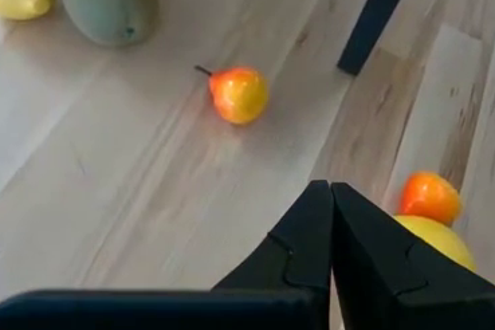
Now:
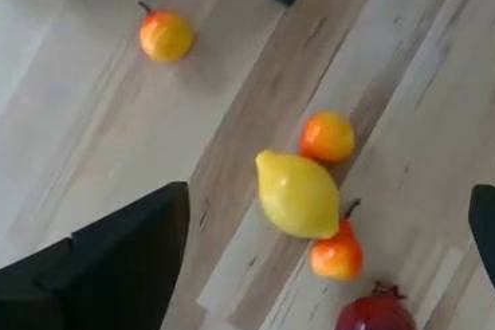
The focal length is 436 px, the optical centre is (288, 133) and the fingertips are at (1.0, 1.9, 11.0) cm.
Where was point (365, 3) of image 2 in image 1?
[422, 77]
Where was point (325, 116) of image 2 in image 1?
[424, 175]
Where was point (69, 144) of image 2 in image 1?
[105, 227]
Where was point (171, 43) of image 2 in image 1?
[252, 100]
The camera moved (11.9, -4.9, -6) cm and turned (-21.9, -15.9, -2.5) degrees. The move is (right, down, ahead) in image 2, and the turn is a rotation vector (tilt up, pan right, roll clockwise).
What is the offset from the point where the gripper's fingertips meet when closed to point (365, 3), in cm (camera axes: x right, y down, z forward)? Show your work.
In image 1: (422, 77)
Lens distortion: small
With the camera's turn undone = (422, 77) rotated by (21.9, 15.9, 2.5) degrees = (614, -126)
Parallax in x = 614 - 365 = 249 px
Pixels from centre = 614 - 288 = 326 px
Depth = (focal length * move right - pixels from centre * move ahead) / parallax = (436 * 11.9 - 326 * (-6)) / 249 = (5188.4 - (-1956)) / 249 = 7144.4 / 249 = 28.7 cm
Right of the camera = (x - centre x) * depth / focal length = (365 - 288) * 28.7 / 436 = 5.1 cm
Down from the camera = (y - centre y) * depth / focal length = (3 - 133) * 28.7 / 436 = -8.6 cm
From the fingertips = (right, down, depth) - fingertips = (5.1, -8.6, 28.7) - (1.0, 1.9, 11.0) = (4.1, -10.5, 17.7) cm
Is that point where the fingertips would close? no
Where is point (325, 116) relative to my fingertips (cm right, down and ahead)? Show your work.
In image 1: (424, 175)
Lens distortion: small
With the camera's turn undone = (424, 175) rotated by (21.9, 15.9, 2.5) degrees = (585, 8)
Parallax in x = 585 - 325 = 260 px
Pixels from centre = 585 - 288 = 297 px
Depth = (focal length * move right - pixels from centre * move ahead) / parallax = (436 * 11.9 - 297 * (-6)) / 260 = (5188.4 - (-1782)) / 260 = 6970.4 / 260 = 26.8 cm
Right of the camera = (x - centre x) * depth / focal length = (325 - 288) * 26.8 / 436 = 2.3 cm
Down from the camera = (y - centre y) * depth / focal length = (116 - 133) * 26.8 / 436 = -1.0 cm
From the fingertips = (right, down, depth) - fingertips = (2.3, -1.0, 26.8) - (1.0, 1.9, 11.0) = (1.3, -2.9, 15.8) cm
Is that point where the fingertips would close? no
